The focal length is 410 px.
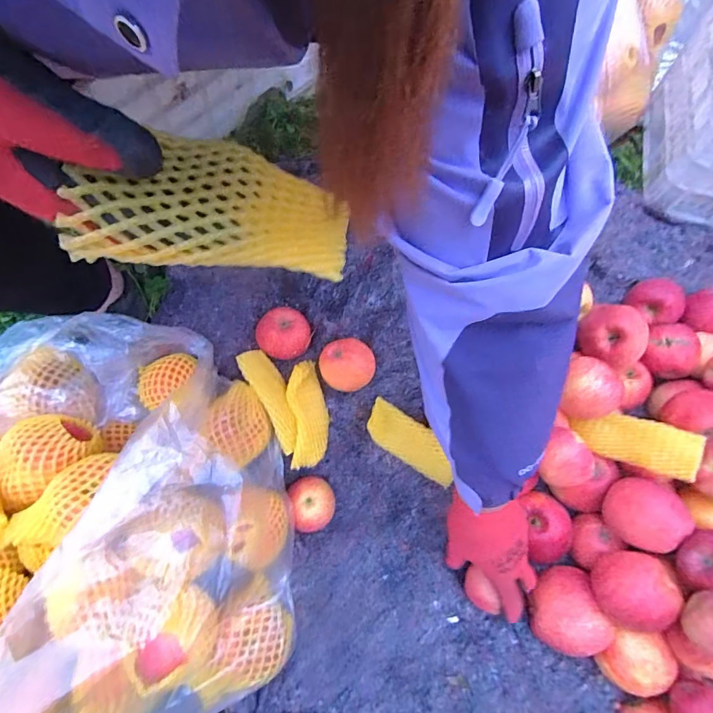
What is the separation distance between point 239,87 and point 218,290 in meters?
0.36

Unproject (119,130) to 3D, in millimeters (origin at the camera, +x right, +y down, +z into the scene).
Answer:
(-96, -91, 165)

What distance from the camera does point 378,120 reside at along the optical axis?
0.455 ft

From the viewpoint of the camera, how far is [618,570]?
450mm

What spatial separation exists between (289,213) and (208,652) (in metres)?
0.46

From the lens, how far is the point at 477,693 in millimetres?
486

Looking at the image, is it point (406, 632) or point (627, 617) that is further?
point (406, 632)

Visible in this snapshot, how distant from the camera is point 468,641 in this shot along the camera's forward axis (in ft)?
1.69

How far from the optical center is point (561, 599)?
0.49 m

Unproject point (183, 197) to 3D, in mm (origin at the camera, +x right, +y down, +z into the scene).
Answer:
(-90, -83, 214)

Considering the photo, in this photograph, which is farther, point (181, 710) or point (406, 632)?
point (406, 632)

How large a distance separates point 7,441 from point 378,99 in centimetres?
54.0

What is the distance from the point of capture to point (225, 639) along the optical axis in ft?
1.45

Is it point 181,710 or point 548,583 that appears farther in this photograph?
point 548,583

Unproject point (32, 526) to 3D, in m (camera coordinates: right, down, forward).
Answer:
(-0.324, 0.170, 0.409)

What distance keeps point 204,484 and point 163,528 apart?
0.172 feet

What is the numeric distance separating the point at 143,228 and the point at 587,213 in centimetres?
25.4

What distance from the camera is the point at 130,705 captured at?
16.37 inches

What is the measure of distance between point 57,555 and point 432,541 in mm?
427

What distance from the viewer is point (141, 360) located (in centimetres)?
57.5

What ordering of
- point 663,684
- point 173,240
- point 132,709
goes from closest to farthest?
point 173,240 < point 132,709 < point 663,684

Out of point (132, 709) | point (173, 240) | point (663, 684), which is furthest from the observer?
point (663, 684)

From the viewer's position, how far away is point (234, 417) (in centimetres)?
52.1
